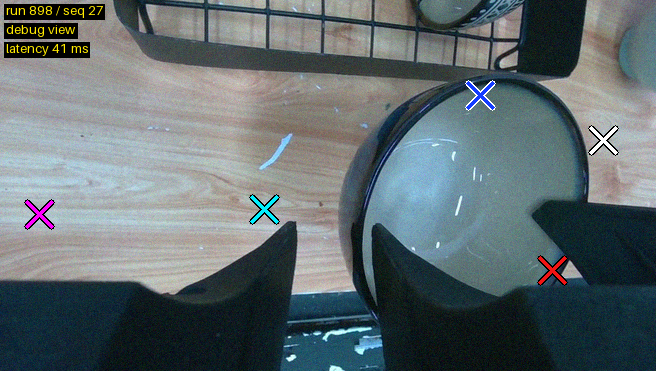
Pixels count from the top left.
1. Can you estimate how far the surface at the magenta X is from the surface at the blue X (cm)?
Approximately 25.3 cm.
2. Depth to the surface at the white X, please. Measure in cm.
Approximately 36.2 cm.
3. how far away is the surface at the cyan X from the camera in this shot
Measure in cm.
Approximately 24.6 cm.
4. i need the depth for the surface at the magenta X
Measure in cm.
Approximately 19.9 cm.
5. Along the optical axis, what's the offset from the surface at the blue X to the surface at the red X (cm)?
Approximately 3.0 cm.
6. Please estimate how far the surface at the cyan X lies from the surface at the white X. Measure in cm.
Approximately 37.2 cm.
